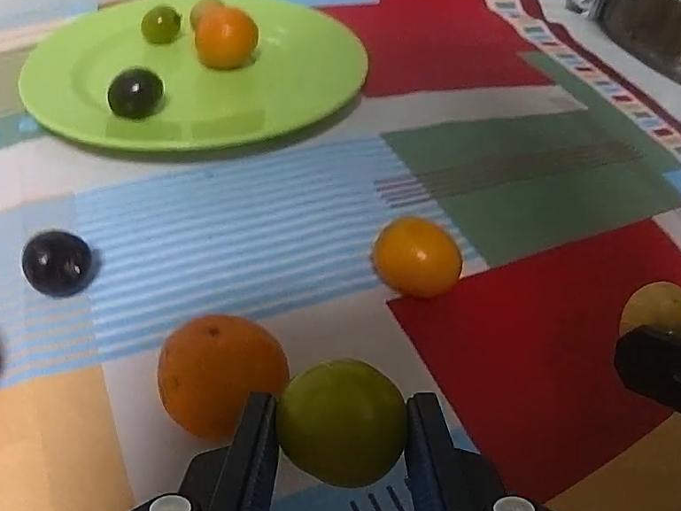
Would the test x < width / 2 evaluate to true for the large orange seen at column 216, row 362? Yes.
Suppose a pointer is wrongly resting on the dark fruit seen at column 54, row 258 instead of the large orange seen at column 216, row 362. To fix it, should it slide right or left in the picture? Right.
Rotate this image 180 degrees: would the dark fruit seen at column 54, row 258 then appear higher than the large orange seen at column 216, row 362? No.
